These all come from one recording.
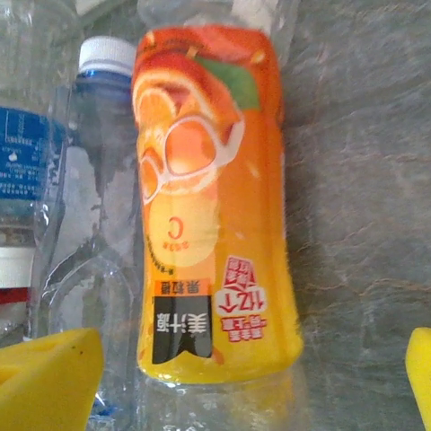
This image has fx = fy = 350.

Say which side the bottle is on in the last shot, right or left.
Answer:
left
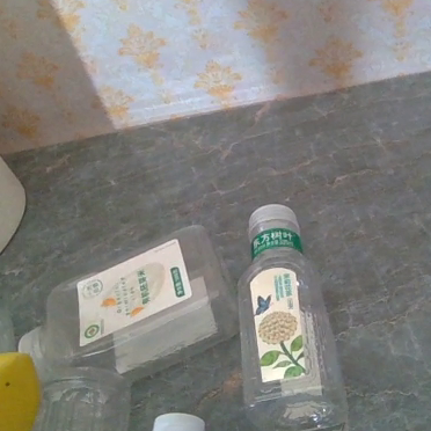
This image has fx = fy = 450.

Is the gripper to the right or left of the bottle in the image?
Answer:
left
